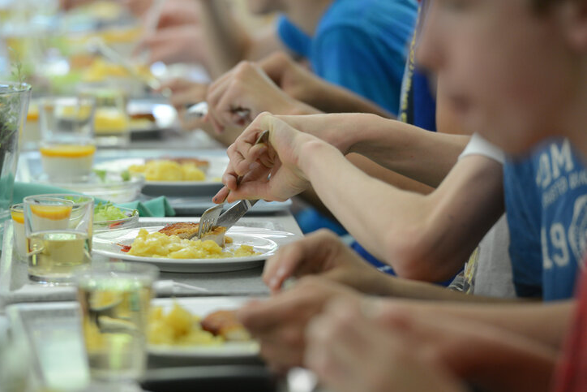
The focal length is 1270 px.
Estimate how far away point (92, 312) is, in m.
1.28
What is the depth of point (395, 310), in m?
1.18
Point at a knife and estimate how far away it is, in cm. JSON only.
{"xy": [204, 111], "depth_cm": 240.2}
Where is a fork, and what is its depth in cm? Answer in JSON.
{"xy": [218, 208], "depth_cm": 175.8}
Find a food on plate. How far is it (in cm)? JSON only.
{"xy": [182, 248], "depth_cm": 162.9}
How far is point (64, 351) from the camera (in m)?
1.30
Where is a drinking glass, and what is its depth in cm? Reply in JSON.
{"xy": [116, 318], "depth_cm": 128.2}
